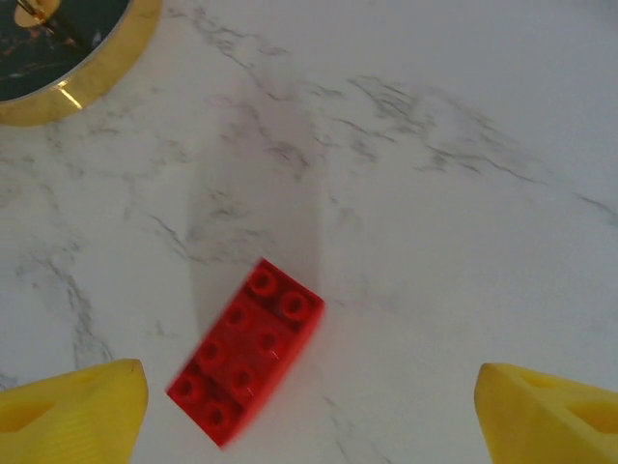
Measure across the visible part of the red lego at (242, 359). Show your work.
True span ≈ 6.2 cm
Opposite edges: (197, 423), (297, 282)
Span in pixels = sqrt((297 - 197)^2 + (423 - 282)^2) = 173 px
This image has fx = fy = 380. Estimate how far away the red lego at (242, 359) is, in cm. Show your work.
Depth = focal length * true span / span in pixels = 380 * 6.2 / 173 = 13.6 cm
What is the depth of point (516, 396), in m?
0.077
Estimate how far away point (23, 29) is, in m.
0.239
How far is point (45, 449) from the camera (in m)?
0.060
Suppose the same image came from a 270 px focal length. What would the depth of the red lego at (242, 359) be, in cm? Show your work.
Depth = focal length * true span / span in pixels = 270 * 6.2 / 173 = 9.7 cm
